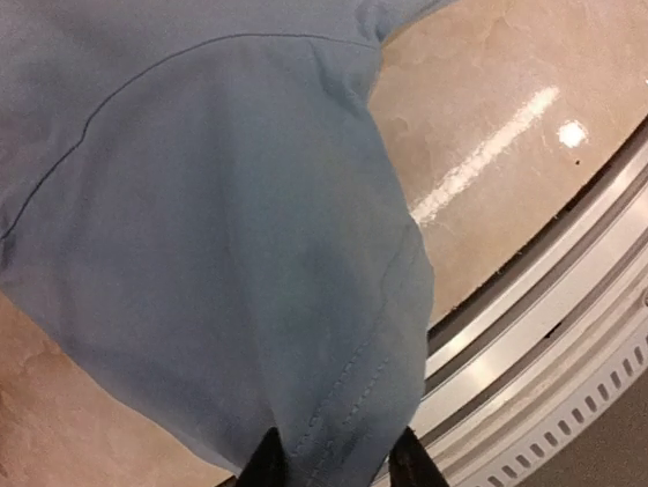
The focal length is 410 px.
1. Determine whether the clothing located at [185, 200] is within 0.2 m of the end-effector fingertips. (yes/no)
yes
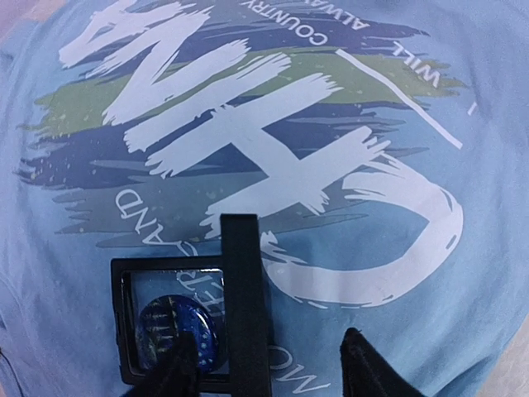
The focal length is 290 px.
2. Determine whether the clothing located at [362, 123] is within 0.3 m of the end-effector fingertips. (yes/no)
yes
